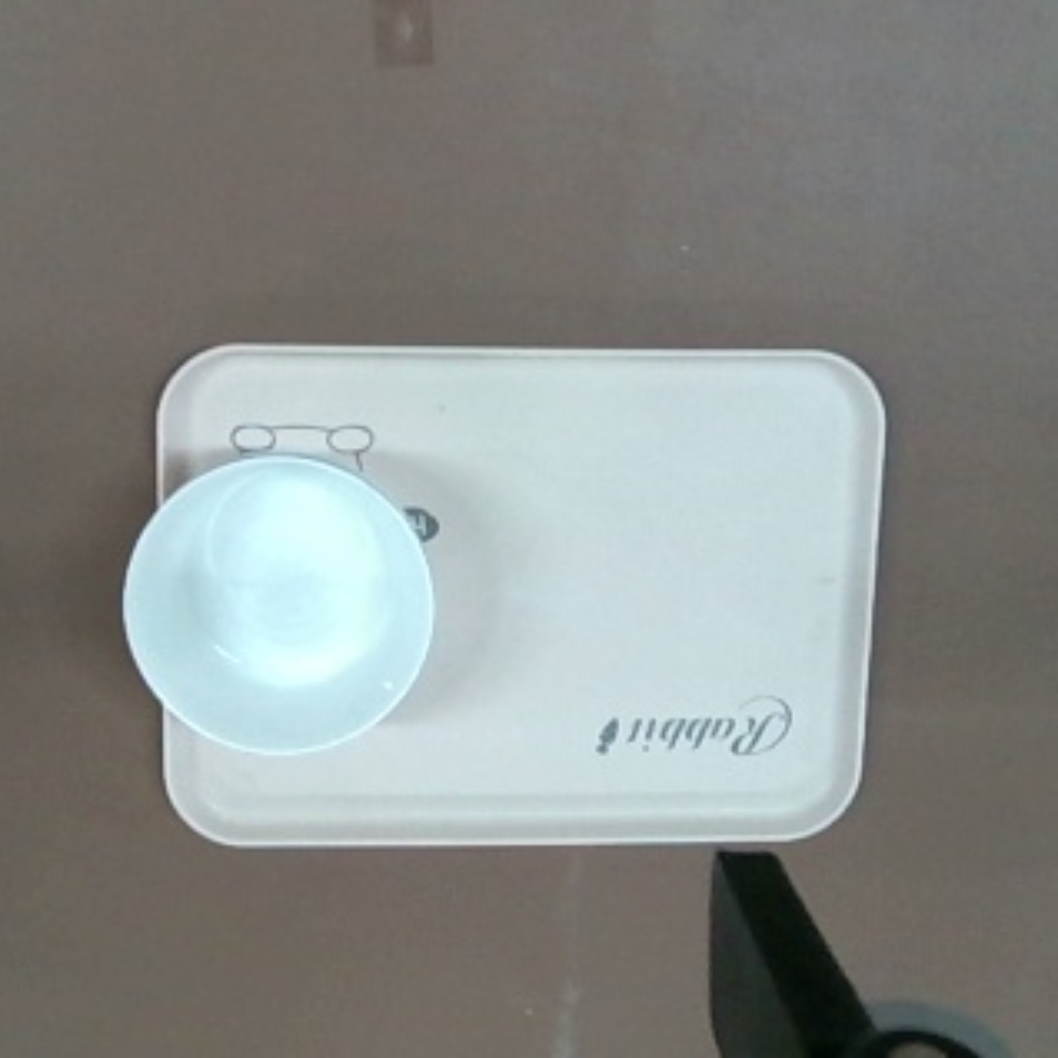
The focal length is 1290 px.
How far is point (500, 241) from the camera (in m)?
0.54
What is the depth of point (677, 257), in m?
0.54
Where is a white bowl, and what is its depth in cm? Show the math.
Position in the image: (277, 580)
Endpoints: (124, 605), (430, 605)
Size in pixels = 430 - 124 = 306 px
True size: about 11.9 cm
Depth = focal length * true size / size in pixels = 1290 * 11.9 / 306 = 50.2 cm
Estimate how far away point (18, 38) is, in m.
0.52
